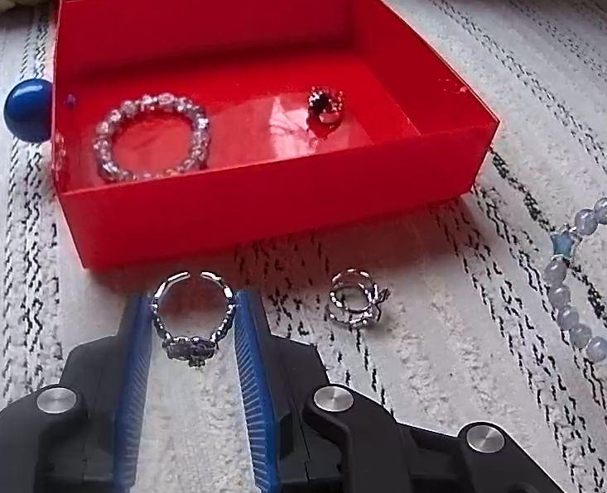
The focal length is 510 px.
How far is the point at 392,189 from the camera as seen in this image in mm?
235

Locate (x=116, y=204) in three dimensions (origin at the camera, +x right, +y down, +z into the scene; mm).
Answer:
(-70, -15, 183)

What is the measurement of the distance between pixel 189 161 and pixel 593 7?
1.801ft

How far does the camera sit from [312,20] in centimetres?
34.0

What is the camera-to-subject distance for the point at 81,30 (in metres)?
0.28

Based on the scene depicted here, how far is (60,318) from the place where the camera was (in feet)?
0.65

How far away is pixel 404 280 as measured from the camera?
0.23 meters

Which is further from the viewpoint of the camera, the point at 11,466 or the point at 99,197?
the point at 99,197

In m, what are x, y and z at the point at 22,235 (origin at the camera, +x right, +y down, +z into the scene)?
(-0.136, -0.003, 0.221)

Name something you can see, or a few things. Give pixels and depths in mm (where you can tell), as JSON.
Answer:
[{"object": "silver ring", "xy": [192, 327]}, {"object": "red tray", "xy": [268, 219], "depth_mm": 221}]

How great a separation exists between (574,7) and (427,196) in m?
0.43

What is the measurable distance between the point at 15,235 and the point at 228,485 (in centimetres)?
15.6

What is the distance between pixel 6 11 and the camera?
363mm

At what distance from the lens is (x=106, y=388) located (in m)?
0.08

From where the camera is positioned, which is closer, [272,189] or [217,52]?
[272,189]

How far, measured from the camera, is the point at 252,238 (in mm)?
229

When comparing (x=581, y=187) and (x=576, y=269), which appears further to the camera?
(x=581, y=187)

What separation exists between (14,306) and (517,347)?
22.7cm
